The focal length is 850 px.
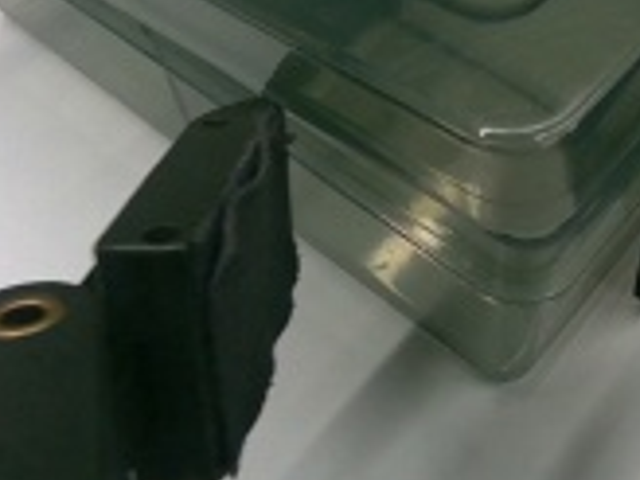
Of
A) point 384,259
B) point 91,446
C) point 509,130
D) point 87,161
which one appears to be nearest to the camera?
point 91,446

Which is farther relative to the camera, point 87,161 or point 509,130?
point 87,161

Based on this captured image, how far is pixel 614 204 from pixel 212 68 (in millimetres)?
54

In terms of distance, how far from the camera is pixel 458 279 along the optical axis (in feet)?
0.325

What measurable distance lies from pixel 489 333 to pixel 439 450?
0.75 inches

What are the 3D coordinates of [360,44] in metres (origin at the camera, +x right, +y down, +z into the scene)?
(0.005, -0.021, 0.092)

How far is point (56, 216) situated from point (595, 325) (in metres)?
0.089

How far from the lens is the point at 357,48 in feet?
0.302

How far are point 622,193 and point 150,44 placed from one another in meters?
0.070

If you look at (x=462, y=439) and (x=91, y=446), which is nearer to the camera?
(x=91, y=446)

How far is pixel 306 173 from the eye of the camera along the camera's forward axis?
0.347 feet

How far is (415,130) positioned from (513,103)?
0.034ft

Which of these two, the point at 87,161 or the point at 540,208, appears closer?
the point at 540,208

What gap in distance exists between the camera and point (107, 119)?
158 mm

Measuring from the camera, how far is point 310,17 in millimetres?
97

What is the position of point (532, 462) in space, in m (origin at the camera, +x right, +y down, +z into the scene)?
(0.029, 0.030, 0.114)

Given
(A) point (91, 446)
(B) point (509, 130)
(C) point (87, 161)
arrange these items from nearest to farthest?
(A) point (91, 446) < (B) point (509, 130) < (C) point (87, 161)

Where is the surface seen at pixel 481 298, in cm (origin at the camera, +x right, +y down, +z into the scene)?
(2.0, 0.7, 10.2)

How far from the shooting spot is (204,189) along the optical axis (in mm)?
79

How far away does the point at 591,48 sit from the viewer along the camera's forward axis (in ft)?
0.287

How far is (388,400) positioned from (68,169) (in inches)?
2.76

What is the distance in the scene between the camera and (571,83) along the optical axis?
0.084 m

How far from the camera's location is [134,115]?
0.518ft
